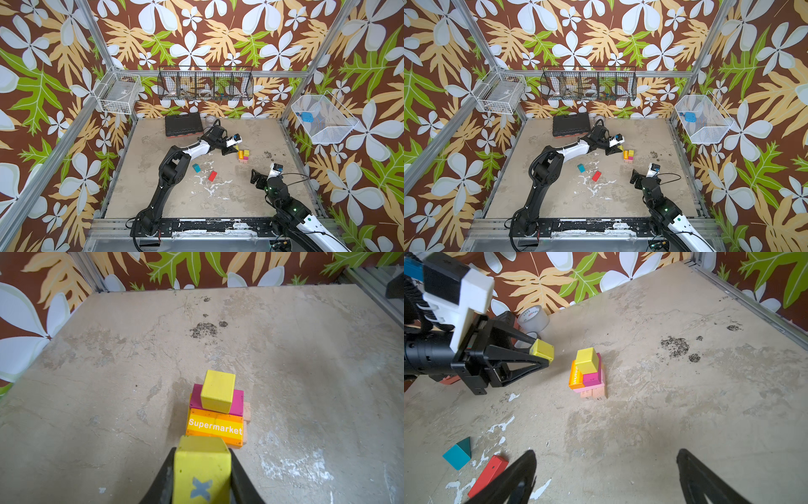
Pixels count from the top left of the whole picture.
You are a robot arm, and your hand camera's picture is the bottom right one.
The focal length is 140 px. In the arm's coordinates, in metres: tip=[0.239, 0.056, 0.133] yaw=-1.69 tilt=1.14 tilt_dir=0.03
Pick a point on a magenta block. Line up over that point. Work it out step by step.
Magenta block: pixel (591, 377)
Spot straight below the gripper: (633, 475)
Error right in the picture ≈ -0.047 m
Error up in the picture ≈ 0.131 m
Picture right, in the arm's axes = (cos(yaw), sin(yaw)) = (cos(-1.69), sin(-1.69)) = (-0.119, -0.993)
Picture up, in the arm's axes = (-sin(yaw), cos(yaw)) = (0.993, -0.119)
Move = error right × picture right + error up × picture up = -0.047 × (-0.119, -0.993) + 0.131 × (0.993, -0.119) = (0.136, 0.031) m
New position = tip + move = (0.239, 0.056) + (0.136, 0.031) = (0.375, 0.087) m
Distance to move = √(0.136² + 0.031²) = 0.139 m
Lined up to begin with (within 0.02 m)? 0.139 ≥ 0.02, so no
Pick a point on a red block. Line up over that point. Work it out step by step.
Red block: pixel (488, 472)
Spot straight below the gripper: (633, 475)
Error right in the picture ≈ -0.244 m
Error up in the picture ≈ 0.012 m
Picture right, in the arm's axes = (cos(yaw), sin(yaw)) = (cos(-1.69), sin(-1.69)) = (-0.119, -0.993)
Picture up, in the arm's axes = (-sin(yaw), cos(yaw)) = (0.993, -0.119)
Move = error right × picture right + error up × picture up = -0.244 × (-0.119, -0.993) + 0.012 × (0.993, -0.119) = (0.041, 0.241) m
New position = tip + move = (0.239, 0.056) + (0.041, 0.241) = (0.280, 0.297) m
Distance to move = √(0.041² + 0.241²) = 0.244 m
Lined up to begin with (within 0.02 m)? 0.244 ≥ 0.02, so no
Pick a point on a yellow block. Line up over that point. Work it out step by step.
Yellow block: pixel (543, 351)
Spot straight below the gripper: (633, 475)
Error right in the picture ≈ -0.106 m
Error up in the picture ≈ 0.151 m
Picture right, in the arm's axes = (cos(yaw), sin(yaw)) = (cos(-1.69), sin(-1.69)) = (-0.119, -0.993)
Picture up, in the arm's axes = (-sin(yaw), cos(yaw)) = (0.993, -0.119)
Move = error right × picture right + error up × picture up = -0.106 × (-0.119, -0.993) + 0.151 × (0.993, -0.119) = (0.163, 0.087) m
New position = tip + move = (0.239, 0.056) + (0.163, 0.087) = (0.402, 0.143) m
Distance to move = √(0.163² + 0.087²) = 0.185 m
Lined up to begin with (within 0.02 m)? 0.185 ≥ 0.02, so no
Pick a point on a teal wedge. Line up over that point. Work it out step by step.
Teal wedge: pixel (458, 454)
Spot straight below the gripper: (633, 475)
Error right in the picture ≈ -0.340 m
Error up in the picture ≈ 0.044 m
Picture right, in the arm's axes = (cos(yaw), sin(yaw)) = (cos(-1.69), sin(-1.69)) = (-0.119, -0.993)
Picture up, in the arm's axes = (-sin(yaw), cos(yaw)) = (0.993, -0.119)
Move = error right × picture right + error up × picture up = -0.340 × (-0.119, -0.993) + 0.044 × (0.993, -0.119) = (0.084, 0.332) m
New position = tip + move = (0.239, 0.056) + (0.084, 0.332) = (0.323, 0.388) m
Distance to move = √(0.084² + 0.332²) = 0.342 m
Lined up to begin with (within 0.02 m)? 0.342 ≥ 0.02, so no
